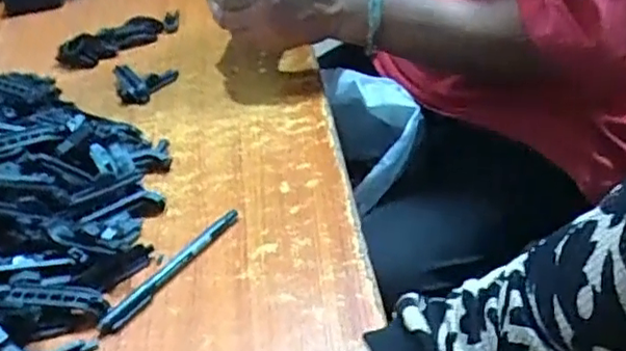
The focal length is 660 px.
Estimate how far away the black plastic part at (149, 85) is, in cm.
70.9
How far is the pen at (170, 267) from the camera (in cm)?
47.9
